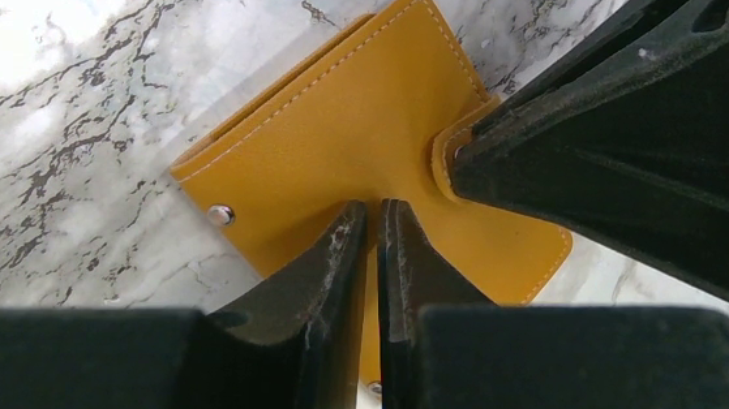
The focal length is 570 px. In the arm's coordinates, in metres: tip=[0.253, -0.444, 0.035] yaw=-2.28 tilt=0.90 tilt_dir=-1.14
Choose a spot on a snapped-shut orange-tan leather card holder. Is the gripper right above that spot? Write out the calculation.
Snapped-shut orange-tan leather card holder: pixel (351, 133)
Going straight down, the gripper lands at: (347, 199)
Gap right in the picture ≈ -0.006 m
Gap up in the picture ≈ 0.020 m
Picture right, in the arm's axes = (cos(yaw), sin(yaw)) = (cos(-2.28), sin(-2.28)) = (-0.651, -0.759)
Picture up, in the arm's axes = (-sin(yaw), cos(yaw)) = (0.759, -0.651)
Move = gap right × picture right + gap up × picture up = -0.006 × (-0.651, -0.759) + 0.020 × (0.759, -0.651) = (0.019, -0.008) m
Goal = tip + move = (0.253, -0.444) + (0.019, -0.008) = (0.272, -0.452) m
Distance to move = √(0.019² + (-0.008)²) = 0.021 m
Lined up (within 0.02 m)? 0.021 ≥ 0.02, so no
